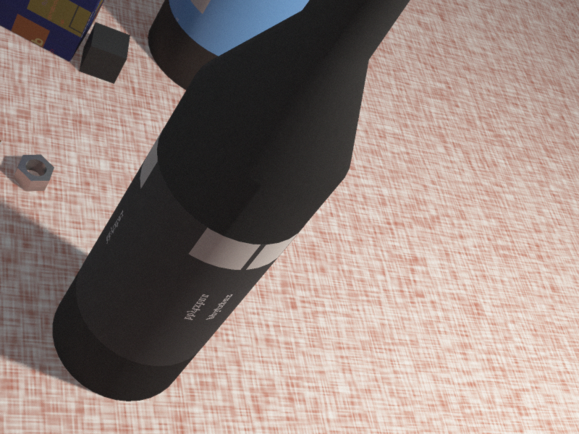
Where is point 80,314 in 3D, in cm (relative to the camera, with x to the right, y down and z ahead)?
(-10.4, 4.9, 47.5)

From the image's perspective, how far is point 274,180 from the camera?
37.5cm

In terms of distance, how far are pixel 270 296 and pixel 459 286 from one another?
16.4 centimetres

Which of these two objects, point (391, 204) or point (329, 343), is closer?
point (329, 343)

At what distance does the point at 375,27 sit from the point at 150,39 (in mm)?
364

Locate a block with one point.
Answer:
[105, 53]

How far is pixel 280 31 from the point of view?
1.198ft

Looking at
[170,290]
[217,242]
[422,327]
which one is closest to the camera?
[217,242]

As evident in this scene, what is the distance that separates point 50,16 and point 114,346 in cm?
24.8

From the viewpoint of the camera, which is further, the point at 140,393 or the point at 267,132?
the point at 140,393

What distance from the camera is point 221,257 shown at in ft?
1.34

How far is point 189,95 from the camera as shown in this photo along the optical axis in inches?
15.19

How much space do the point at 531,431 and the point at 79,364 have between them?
0.32 meters

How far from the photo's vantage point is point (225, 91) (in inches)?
14.67

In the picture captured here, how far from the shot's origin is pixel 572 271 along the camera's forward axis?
2.522 feet

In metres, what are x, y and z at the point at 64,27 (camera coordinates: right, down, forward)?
(-0.145, -0.122, 0.615)

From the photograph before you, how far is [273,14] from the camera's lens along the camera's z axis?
0.62m

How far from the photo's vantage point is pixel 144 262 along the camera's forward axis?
1.399 ft
